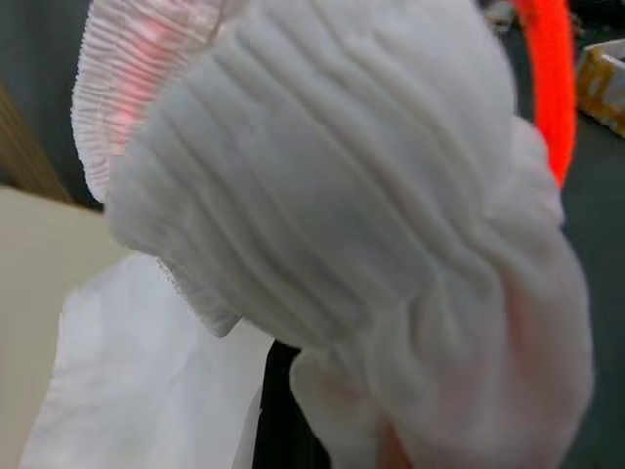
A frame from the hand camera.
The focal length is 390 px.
Depth reading at the spot at 364,275? Answer: around 9.3 centimeters
Depth reading at the spot at 285,302? Answer: around 9.7 centimeters
Depth reading at the spot at 417,366? Answer: around 9.3 centimeters
